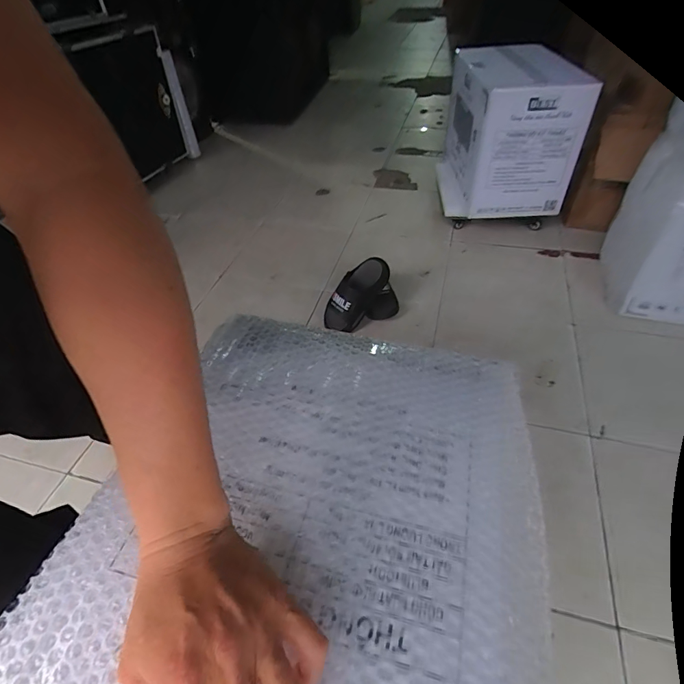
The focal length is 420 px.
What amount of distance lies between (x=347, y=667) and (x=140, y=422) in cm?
19.9

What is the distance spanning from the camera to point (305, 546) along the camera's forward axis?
0.310 meters

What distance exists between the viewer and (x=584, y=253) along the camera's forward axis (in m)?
1.477

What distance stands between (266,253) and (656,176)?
1.277m

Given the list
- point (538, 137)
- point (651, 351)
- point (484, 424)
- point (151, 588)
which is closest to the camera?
point (151, 588)

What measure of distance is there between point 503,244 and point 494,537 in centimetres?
145.0

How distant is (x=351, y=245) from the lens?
1.740 metres

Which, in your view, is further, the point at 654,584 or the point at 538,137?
the point at 538,137

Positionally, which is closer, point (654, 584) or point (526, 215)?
point (654, 584)

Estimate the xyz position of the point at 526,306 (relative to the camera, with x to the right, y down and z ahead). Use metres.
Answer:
(0.559, -0.109, 1.260)

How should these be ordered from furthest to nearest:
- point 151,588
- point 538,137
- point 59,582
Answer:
point 538,137 > point 59,582 > point 151,588

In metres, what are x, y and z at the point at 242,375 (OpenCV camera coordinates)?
(-0.103, 0.034, 0.430)

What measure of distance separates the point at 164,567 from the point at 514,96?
1.410 m

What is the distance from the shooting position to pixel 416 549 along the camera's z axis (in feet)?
1.031

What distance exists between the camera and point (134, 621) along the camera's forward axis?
0.231 meters

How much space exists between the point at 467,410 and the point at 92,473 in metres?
0.974

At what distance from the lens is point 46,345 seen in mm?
437

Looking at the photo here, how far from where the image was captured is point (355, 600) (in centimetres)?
28.7

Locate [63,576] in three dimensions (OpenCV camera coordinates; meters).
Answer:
(-0.198, 0.166, 0.295)

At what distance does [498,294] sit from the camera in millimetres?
1333

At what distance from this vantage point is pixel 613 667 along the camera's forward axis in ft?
2.236

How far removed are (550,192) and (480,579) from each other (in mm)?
1447
